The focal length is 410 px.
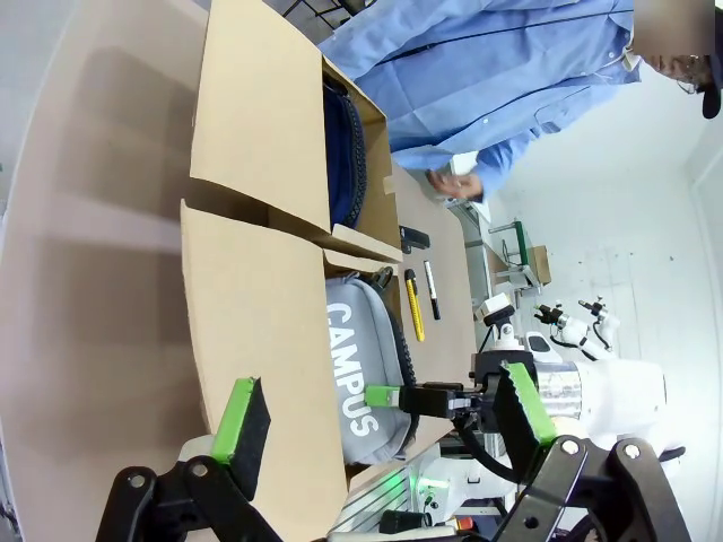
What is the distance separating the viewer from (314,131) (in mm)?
404

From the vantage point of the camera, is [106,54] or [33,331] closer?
[33,331]

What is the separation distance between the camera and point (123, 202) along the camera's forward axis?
0.30 metres

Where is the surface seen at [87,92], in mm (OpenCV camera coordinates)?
(-230, -155, 265)

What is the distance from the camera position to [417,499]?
96.0 cm

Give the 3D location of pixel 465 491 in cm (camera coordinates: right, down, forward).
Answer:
(27.8, 57.2, 96.4)

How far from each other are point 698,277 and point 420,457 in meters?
2.82

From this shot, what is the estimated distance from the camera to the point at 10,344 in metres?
0.20

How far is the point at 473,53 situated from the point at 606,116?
226.7 centimetres

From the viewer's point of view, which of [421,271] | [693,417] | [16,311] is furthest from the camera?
[693,417]

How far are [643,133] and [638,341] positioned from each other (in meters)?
1.55

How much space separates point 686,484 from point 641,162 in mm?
2548

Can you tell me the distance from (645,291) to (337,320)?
3.15 meters

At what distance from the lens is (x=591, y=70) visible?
63.8 cm

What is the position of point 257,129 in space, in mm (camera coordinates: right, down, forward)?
(-85, -120, 311)

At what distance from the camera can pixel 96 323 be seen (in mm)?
260

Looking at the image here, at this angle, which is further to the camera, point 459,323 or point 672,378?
point 672,378

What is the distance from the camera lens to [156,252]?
320 mm

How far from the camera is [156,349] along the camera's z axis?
1.002 ft

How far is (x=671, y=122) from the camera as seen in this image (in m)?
2.10

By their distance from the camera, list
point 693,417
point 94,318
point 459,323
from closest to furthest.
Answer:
1. point 94,318
2. point 459,323
3. point 693,417

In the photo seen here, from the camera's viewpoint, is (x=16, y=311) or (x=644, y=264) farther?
(x=644, y=264)

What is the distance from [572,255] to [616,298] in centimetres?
51.4
